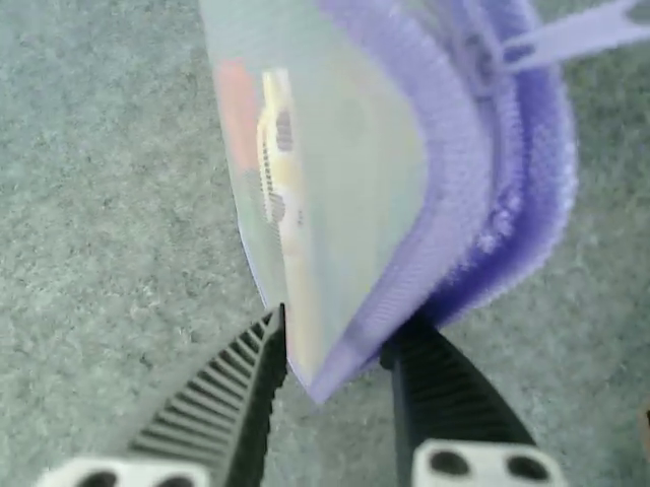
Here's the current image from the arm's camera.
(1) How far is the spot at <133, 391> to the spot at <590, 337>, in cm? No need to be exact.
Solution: About 26 cm
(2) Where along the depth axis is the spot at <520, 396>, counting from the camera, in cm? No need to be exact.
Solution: About 25 cm
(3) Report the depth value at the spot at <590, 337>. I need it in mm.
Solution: About 252 mm
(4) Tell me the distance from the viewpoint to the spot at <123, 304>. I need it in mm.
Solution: About 279 mm
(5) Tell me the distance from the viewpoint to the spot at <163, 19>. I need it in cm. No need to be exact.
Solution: About 32 cm
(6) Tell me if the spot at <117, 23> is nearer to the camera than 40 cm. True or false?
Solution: True
